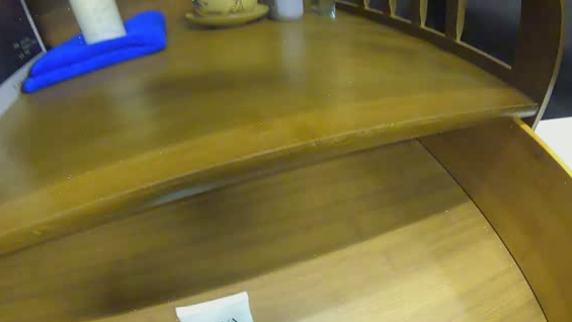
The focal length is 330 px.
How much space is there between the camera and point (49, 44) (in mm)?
315

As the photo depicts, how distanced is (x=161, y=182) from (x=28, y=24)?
0.32 meters

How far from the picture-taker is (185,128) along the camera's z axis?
15.7 cm

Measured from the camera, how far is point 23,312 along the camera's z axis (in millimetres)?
167

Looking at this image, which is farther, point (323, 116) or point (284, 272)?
point (284, 272)

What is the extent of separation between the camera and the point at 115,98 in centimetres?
19.3

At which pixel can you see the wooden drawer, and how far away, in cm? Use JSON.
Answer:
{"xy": [431, 287], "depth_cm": 20.9}

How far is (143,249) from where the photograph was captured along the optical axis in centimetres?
22.7

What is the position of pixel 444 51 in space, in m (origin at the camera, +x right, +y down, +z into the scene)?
(0.158, -0.132, 0.280)

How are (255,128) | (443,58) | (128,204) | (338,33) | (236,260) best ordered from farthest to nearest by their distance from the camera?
(338,33)
(443,58)
(236,260)
(255,128)
(128,204)

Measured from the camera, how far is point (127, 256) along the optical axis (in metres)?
0.22

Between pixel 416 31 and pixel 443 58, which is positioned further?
pixel 416 31

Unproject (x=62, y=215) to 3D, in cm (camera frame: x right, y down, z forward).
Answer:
(-9.0, 2.1, 11.1)

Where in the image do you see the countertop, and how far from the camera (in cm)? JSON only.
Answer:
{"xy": [209, 127], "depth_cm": 15.6}

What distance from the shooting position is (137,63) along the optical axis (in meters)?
0.25

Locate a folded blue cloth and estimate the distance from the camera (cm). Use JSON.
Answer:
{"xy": [96, 51], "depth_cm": 24.2}

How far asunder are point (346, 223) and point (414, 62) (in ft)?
0.52

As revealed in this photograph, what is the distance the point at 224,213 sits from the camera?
26.0 centimetres

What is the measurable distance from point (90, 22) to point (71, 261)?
0.842 ft

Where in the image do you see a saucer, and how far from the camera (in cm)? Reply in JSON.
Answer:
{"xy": [228, 19], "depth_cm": 29.7}

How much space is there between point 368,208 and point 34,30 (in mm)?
406
